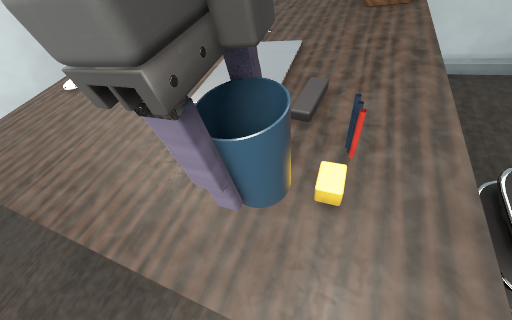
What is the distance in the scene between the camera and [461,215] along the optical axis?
35.7cm

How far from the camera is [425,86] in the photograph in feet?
1.87

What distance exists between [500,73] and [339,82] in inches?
73.75

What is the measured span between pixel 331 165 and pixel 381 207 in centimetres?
11.8

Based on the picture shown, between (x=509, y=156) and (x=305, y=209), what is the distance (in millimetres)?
1537

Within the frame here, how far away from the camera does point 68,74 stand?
87 mm

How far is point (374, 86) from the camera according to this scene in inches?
24.04

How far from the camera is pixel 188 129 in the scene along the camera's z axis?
0.11 m

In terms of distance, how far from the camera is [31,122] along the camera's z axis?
0.88 meters

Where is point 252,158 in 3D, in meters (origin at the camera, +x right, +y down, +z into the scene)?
(-0.002, -0.001, 0.147)

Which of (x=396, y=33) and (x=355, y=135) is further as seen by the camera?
(x=396, y=33)

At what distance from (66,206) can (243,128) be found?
23.53 inches

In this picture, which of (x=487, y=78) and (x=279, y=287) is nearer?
(x=279, y=287)

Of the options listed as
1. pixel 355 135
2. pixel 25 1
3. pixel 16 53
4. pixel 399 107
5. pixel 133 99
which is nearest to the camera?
pixel 25 1

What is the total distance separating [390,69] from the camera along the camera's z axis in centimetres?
64.7

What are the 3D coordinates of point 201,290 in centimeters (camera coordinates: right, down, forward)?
(-9.4, 22.5, 35.9)

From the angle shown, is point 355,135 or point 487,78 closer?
point 355,135

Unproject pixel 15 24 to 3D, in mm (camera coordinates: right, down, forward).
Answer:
(-2159, -1217, 1869)

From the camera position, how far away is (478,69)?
5.242 feet

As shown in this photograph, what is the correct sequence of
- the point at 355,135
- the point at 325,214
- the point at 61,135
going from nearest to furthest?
the point at 355,135
the point at 325,214
the point at 61,135

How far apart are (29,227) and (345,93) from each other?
2.20 m

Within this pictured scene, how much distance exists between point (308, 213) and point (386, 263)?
14.4cm

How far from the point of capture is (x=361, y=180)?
432 millimetres
